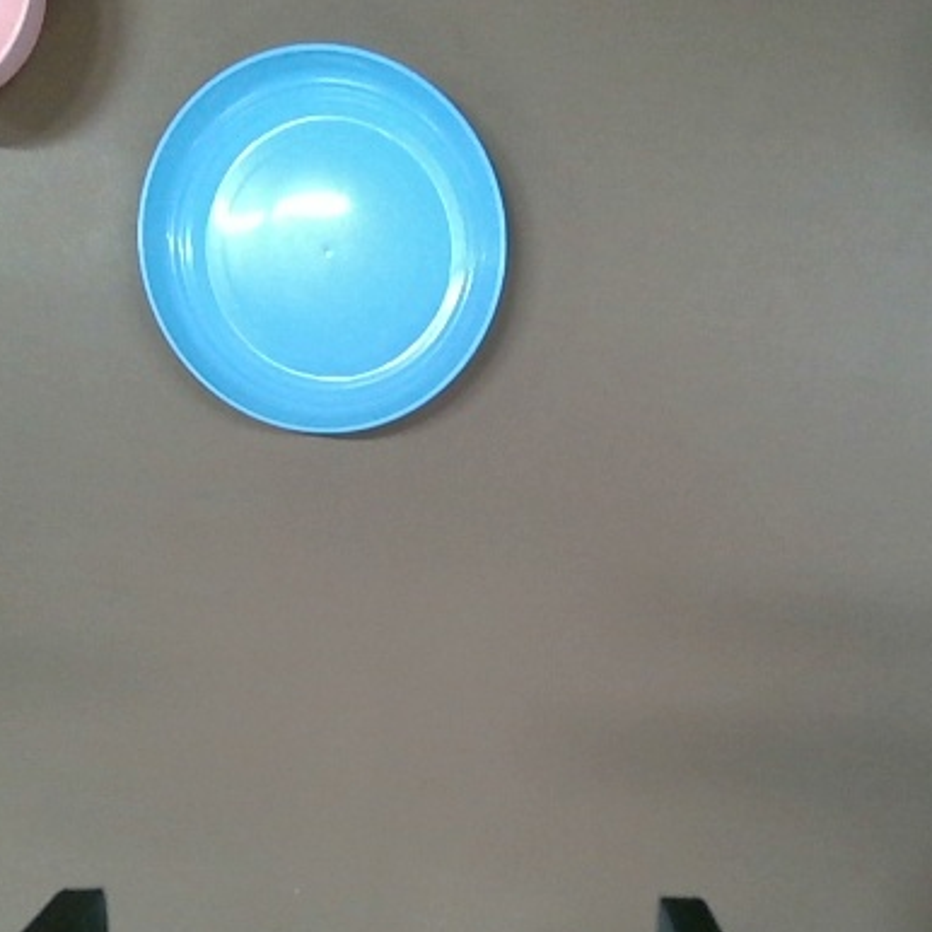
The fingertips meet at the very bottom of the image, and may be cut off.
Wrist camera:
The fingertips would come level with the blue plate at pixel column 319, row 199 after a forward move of 37.8 centimetres.
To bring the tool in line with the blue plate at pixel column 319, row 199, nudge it left.
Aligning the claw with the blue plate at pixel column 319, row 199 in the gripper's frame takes 5.9 centimetres to the left and 22.6 centimetres up.
